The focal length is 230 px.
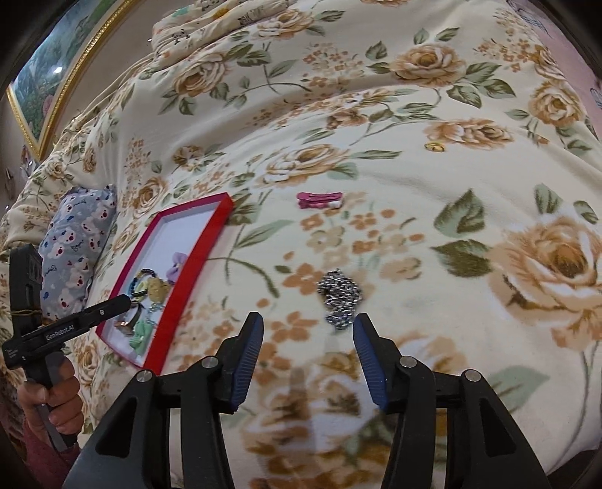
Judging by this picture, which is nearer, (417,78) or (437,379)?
(437,379)

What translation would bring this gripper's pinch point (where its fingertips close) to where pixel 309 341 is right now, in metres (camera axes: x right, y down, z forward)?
(0.002, 0.026, 0.038)

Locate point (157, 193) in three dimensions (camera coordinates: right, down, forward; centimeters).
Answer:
(-45.0, -19.7, 58.4)

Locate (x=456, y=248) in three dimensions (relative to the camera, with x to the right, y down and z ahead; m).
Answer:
(0.126, -0.008, 0.164)

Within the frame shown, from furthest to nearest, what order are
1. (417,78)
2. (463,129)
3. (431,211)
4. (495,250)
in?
(417,78), (463,129), (431,211), (495,250)

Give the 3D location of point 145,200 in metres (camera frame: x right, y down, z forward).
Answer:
(-0.507, -0.182, 0.594)

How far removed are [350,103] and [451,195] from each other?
14.25 inches

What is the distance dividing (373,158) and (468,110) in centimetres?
26.8

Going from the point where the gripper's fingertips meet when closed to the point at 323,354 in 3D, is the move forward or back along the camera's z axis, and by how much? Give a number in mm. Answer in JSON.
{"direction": "forward", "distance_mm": 26}

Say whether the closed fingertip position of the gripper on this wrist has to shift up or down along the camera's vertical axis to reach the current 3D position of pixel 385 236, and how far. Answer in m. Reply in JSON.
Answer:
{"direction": "up", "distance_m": 0.056}

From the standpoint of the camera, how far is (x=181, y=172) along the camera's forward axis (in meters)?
0.564

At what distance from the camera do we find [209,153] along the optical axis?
1.823ft

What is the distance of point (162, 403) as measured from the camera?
0.198 feet

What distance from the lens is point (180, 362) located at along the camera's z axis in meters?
0.200

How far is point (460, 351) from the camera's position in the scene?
0.376 feet

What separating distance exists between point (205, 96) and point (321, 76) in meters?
0.305

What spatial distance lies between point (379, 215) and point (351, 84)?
0.411 metres

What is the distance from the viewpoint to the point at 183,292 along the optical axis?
0.257 meters

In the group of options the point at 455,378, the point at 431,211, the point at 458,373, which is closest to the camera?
the point at 455,378

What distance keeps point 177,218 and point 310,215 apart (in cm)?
30.7

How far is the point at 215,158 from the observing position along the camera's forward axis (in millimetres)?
541

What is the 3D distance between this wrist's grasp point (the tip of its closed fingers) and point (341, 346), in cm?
4.4

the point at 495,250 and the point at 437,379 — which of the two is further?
the point at 495,250

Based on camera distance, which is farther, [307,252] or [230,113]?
[230,113]

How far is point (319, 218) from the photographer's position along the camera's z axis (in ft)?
0.851

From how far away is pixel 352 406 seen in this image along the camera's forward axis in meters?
0.119

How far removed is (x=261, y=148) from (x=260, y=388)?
1.486 feet
